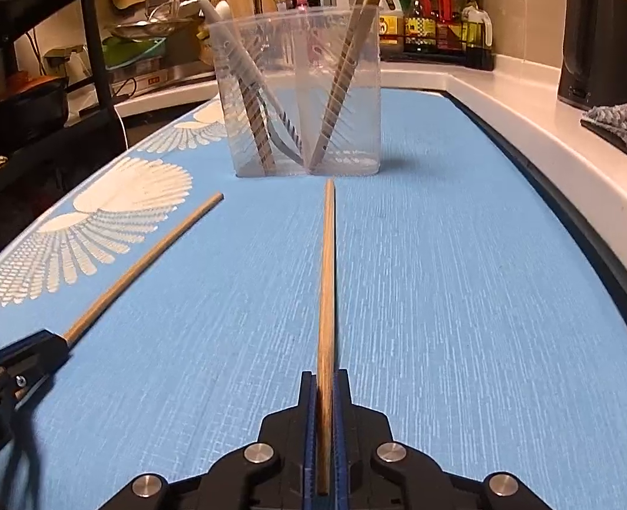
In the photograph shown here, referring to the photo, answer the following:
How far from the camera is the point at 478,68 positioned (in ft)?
2.928

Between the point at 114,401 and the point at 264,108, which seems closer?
the point at 114,401

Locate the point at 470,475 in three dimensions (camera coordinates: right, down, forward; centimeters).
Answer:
(5.5, 7.6, 10.0)

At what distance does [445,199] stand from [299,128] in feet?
0.463

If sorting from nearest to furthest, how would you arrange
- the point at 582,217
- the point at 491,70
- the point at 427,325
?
the point at 427,325 → the point at 582,217 → the point at 491,70

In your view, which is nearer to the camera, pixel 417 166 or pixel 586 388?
pixel 586 388

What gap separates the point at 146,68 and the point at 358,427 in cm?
140.6

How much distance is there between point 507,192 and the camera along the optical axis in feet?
0.930

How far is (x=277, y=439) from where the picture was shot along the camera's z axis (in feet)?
0.271

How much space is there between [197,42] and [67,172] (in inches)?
28.41

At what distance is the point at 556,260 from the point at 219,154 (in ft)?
1.196

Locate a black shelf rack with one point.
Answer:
[90,23]

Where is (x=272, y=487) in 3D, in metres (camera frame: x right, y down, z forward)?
(-0.009, 0.050, 0.066)

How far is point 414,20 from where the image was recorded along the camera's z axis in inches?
36.53

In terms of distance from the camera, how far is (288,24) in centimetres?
25.7

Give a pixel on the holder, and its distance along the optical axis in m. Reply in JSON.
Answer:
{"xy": [299, 98], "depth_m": 0.298}

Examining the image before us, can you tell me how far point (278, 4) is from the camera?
1097 mm

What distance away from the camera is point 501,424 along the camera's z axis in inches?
4.54

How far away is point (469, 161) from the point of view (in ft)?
1.139
